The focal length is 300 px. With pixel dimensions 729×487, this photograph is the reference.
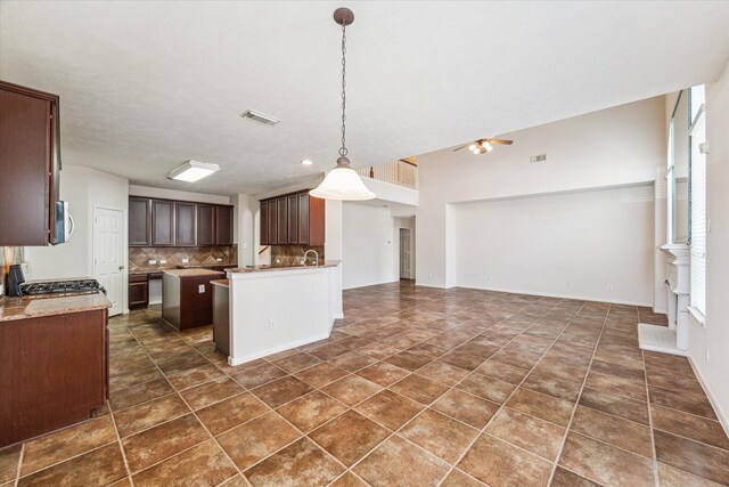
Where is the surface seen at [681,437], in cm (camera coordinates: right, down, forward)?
(217, 132, 207)

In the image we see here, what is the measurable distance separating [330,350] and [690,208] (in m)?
4.64

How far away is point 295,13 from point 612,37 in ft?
6.57

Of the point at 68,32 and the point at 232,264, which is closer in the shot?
the point at 68,32

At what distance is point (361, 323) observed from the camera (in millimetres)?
5047

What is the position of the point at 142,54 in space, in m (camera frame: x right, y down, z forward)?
(-1.55, -1.32, 2.11)

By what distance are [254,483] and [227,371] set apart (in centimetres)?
171

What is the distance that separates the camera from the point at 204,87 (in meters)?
2.58

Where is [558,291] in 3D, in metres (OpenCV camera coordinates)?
(4.63, 1.14, 7.23)

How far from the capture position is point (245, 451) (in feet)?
6.38

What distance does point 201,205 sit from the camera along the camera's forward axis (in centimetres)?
725

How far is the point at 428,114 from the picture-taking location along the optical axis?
312cm

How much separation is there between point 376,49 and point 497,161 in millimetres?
6556

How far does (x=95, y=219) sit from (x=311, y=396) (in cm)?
513

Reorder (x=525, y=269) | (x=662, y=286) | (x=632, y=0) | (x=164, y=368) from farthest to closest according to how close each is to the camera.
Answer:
(x=525, y=269)
(x=662, y=286)
(x=164, y=368)
(x=632, y=0)

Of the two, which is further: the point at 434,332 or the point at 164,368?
the point at 434,332

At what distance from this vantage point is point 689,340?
3438mm

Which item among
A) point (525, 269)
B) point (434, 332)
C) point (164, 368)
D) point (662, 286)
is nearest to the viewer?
point (164, 368)

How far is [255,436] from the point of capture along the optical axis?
209 cm

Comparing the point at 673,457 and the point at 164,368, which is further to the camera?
the point at 164,368

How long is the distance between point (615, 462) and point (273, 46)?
343cm

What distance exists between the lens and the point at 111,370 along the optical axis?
319 centimetres

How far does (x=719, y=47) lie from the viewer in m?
2.08
